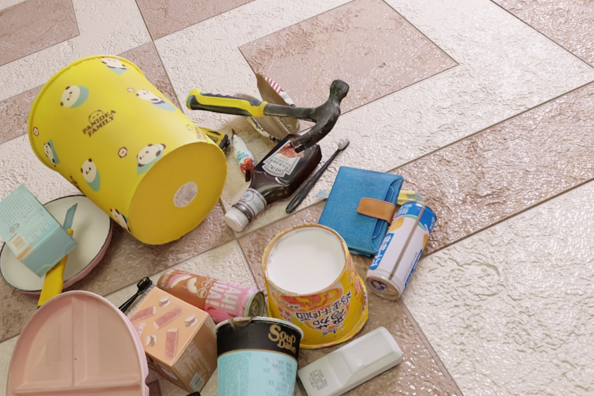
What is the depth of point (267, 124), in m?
0.956
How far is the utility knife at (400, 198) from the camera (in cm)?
85.0
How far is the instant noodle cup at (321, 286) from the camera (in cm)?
71.3
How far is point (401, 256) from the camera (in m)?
0.722
